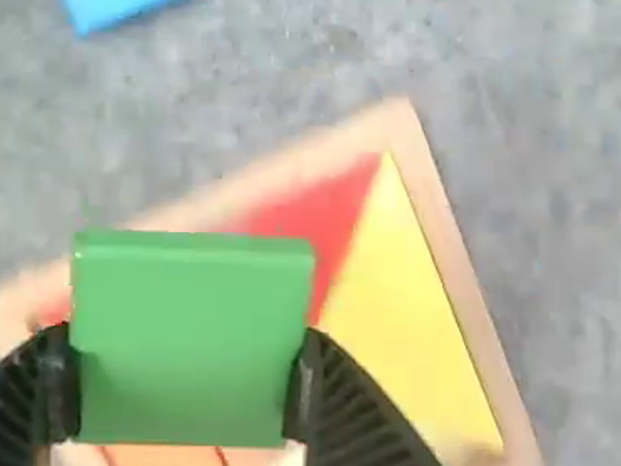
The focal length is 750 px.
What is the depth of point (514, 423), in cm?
22.6
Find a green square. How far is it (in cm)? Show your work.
Pixel: (189, 319)
Edge pixels: (70, 336), (299, 342)
Size in the image = sqrt((299 - 70)^2 + (342 - 336)^2) = 229 px
True size ≈ 3.8 cm
Distance = focal length * true size / size in the image = 750 * 3.8 / 229 = 12.4 cm
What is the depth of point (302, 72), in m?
0.197
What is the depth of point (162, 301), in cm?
12.1
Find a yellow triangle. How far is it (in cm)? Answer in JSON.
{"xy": [386, 311], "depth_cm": 20.5}
